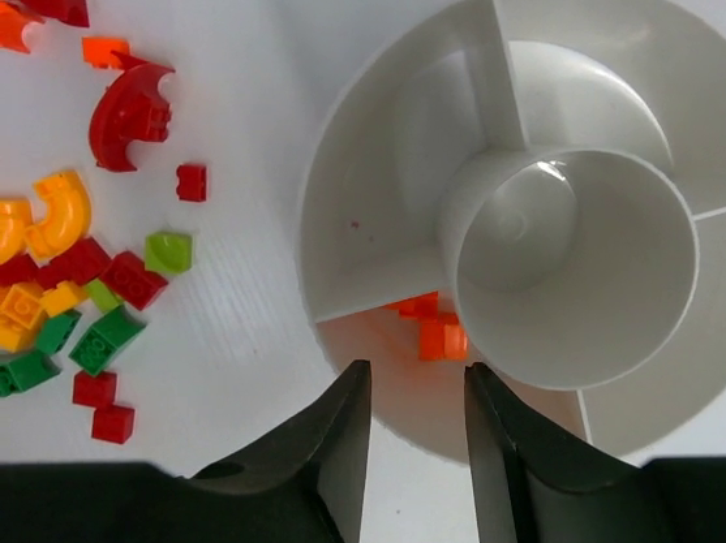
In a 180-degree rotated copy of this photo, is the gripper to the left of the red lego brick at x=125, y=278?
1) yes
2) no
1
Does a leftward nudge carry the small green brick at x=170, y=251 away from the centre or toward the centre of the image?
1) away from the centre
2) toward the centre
1
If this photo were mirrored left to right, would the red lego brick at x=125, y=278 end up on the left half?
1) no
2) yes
1
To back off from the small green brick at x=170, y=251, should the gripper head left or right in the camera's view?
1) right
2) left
1
